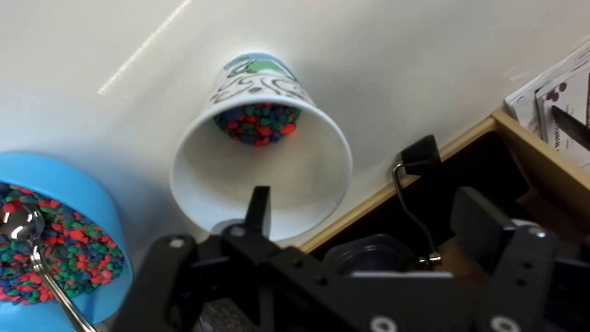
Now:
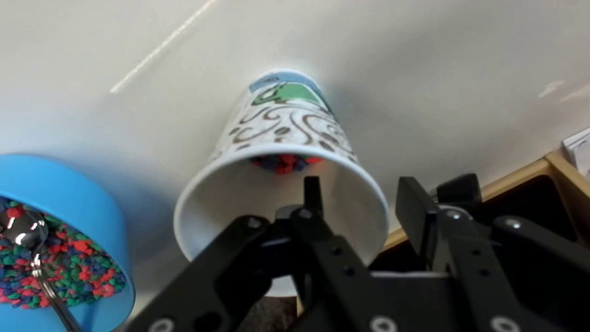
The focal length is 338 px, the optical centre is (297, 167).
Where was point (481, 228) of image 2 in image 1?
on the gripper
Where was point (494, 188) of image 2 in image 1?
[451, 148]
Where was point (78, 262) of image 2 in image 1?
[75, 251]
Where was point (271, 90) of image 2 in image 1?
[243, 66]
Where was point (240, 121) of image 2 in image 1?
[218, 90]
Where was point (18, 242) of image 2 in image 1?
[15, 237]
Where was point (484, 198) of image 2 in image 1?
[442, 158]
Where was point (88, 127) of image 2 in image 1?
[76, 120]
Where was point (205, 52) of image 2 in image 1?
[182, 40]
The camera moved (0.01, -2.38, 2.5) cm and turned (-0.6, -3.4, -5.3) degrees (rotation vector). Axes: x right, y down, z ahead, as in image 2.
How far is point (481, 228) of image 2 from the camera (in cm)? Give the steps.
In image 1: it moves with the camera, so can't triangulate
Estimated depth ≈ 12.7 cm
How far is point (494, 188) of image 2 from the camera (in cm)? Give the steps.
In image 1: (451, 148)
Lens distortion: small
Corrected for the turn = (451, 148) rotated by (0.6, 3.4, 5.3) degrees = (477, 160)
Disparity in y = 160 - 188 = -28 px
Pixels from centre = 160 - 167 = -7 px
Depth = (focal length × move down - pixels from centre × move ahead) / disparity = (338 × (-2.38) - (-7) × 2.5) / (-28) = (-804.44 - (-17.5)) / (-28) = -786.94 / (-28) = 28.1 cm
